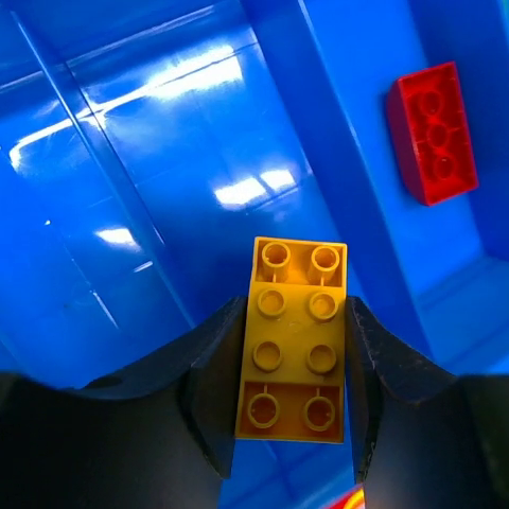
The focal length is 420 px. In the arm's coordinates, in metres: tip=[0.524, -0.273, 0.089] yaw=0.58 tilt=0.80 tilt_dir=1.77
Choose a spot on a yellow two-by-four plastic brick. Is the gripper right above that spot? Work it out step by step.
Yellow two-by-four plastic brick: at (293, 345)
Going straight down, the gripper lands at: (295, 305)
Error right in the image ≈ -0.007 m
Error up in the image ≈ -0.006 m
Image right, in the arm's axes = (cos(yaw), sin(yaw)) = (cos(0.58), sin(0.58)) = (0.836, 0.548)
Image up, in the arm's axes = (-sin(yaw), cos(yaw)) = (-0.548, 0.836)
Move = error right × image right + error up × image up = -0.007 × (0.836, 0.548) + (-0.006) × (-0.548, 0.836) = (-0.003, -0.009) m
Goal = tip + move = (0.524, -0.273) + (-0.003, -0.009) = (0.521, -0.282) m
Length of the move = √((-0.003)² + (-0.009)²) = 0.009 m
Lined up (within 0.02 m)? 0.009 < 0.02, so yes
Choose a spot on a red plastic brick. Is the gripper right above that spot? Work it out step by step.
Red plastic brick: at (435, 133)
Going straight down, the gripper lands at: (295, 305)
Error right in the image ≈ 0.089 m
Error up in the image ≈ 0.070 m
Image right, in the arm's axes = (cos(yaw), sin(yaw)) = (cos(0.58), sin(0.58)) = (0.836, 0.548)
Image up, in the arm's axes = (-sin(yaw), cos(yaw)) = (-0.548, 0.836)
Move = error right × image right + error up × image up = 0.089 × (0.836, 0.548) + 0.070 × (-0.548, 0.836) = (0.036, 0.107) m
Goal = tip + move = (0.524, -0.273) + (0.036, 0.107) = (0.560, -0.166) m
Length of the move = √(0.036² + 0.107²) = 0.113 m
Lined up (within 0.02 m)? 0.113 ≥ 0.02, so no
